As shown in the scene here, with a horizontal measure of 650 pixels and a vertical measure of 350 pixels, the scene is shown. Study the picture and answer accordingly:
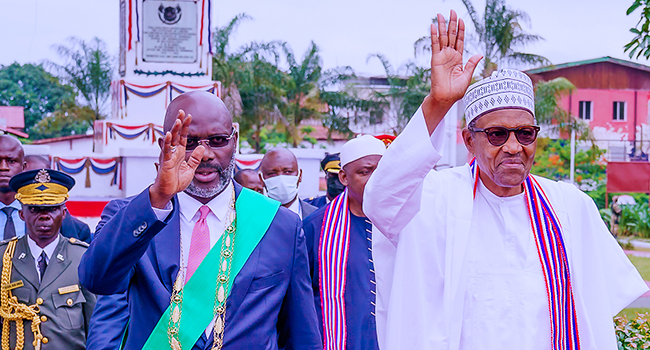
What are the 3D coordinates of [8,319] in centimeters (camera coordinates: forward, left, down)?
(419, 199, 91)

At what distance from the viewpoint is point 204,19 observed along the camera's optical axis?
1591cm

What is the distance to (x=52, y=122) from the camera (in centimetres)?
3061

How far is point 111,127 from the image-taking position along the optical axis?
15.3 meters

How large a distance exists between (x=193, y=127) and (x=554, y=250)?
1575mm

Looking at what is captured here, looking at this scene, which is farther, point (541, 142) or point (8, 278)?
point (541, 142)

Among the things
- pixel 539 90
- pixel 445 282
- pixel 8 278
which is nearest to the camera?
pixel 445 282

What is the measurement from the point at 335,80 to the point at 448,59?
91.4ft

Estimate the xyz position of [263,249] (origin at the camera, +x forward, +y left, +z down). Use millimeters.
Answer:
(2678, 247, 299)

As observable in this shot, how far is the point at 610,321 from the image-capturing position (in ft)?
9.05

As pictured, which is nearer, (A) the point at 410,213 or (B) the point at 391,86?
(A) the point at 410,213

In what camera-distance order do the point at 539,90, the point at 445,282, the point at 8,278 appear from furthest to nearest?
the point at 539,90 → the point at 8,278 → the point at 445,282

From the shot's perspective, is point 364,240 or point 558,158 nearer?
point 364,240

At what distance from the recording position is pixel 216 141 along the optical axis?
2699 millimetres

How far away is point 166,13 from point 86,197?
4787 millimetres

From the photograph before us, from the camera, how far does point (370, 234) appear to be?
4.39m

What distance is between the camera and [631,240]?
19734 mm

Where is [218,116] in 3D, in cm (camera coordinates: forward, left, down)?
(271, 43, -24)

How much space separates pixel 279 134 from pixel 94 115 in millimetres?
8256

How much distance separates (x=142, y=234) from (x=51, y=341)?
2.46 m

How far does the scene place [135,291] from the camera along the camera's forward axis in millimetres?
2559

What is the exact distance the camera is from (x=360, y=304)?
4117mm

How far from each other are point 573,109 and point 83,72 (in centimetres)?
2446
